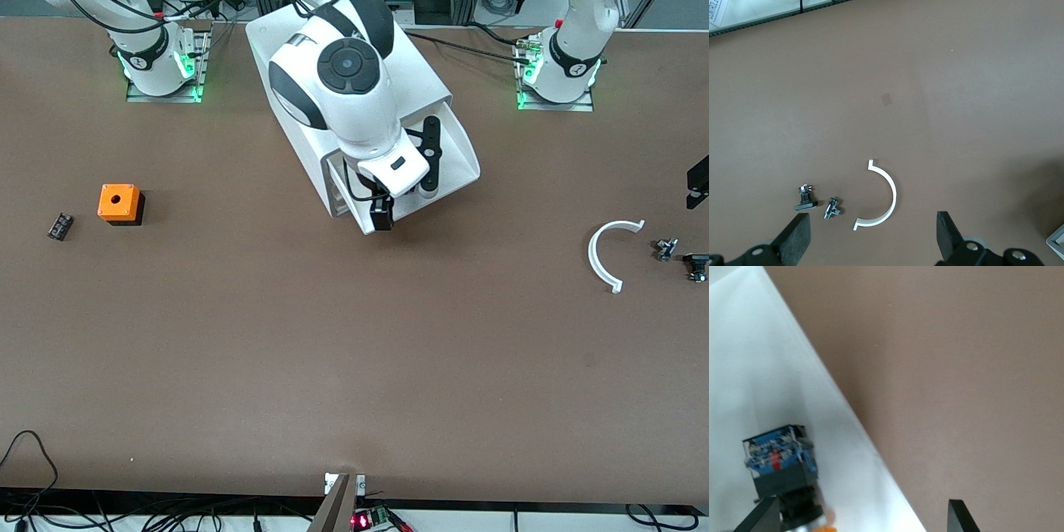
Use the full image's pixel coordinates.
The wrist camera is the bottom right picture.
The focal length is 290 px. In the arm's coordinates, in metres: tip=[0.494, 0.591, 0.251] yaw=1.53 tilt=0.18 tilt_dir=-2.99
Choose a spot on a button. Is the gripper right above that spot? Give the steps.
Button: pixel (791, 492)
Going straight down, the gripper lands at: (872, 487)
Offset right in the image ≈ -0.049 m
Offset up in the image ≈ 0.003 m
Image right, in the arm's axes = (cos(yaw), sin(yaw)) = (cos(1.53), sin(1.53)) = (0.041, 0.999)
Image up, in the arm's axes = (-sin(yaw), cos(yaw)) = (-0.999, 0.041)
Move = offset right × image right + offset up × image up = -0.049 × (0.041, 0.999) + 0.003 × (-0.999, 0.041) = (-0.005, -0.049) m
New position = tip + move = (0.494, 0.591) + (-0.005, -0.049) = (0.489, 0.542) m
Distance to move = √((-0.005)² + (-0.049)²) = 0.049 m
Lined up (within 0.02 m)? 0.049 ≥ 0.02, so no
